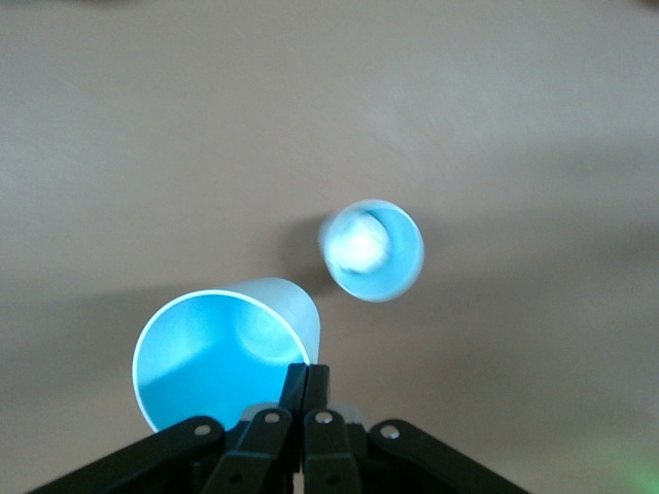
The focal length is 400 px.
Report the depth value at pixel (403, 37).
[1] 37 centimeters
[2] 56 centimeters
[1] 37 centimeters
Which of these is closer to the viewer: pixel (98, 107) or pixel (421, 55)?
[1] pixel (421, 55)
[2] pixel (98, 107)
[2] pixel (98, 107)
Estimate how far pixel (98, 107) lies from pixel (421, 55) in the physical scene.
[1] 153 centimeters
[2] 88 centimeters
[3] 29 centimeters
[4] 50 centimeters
[3] 29 centimeters
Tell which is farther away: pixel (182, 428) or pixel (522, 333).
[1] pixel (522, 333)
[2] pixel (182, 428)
[1] pixel (522, 333)
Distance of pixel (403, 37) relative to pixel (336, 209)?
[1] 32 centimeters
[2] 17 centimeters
[2] 17 centimeters
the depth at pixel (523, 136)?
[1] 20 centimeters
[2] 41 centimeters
[2] 41 centimeters
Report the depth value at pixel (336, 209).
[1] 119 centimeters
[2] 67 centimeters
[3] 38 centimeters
[3] 38 centimeters
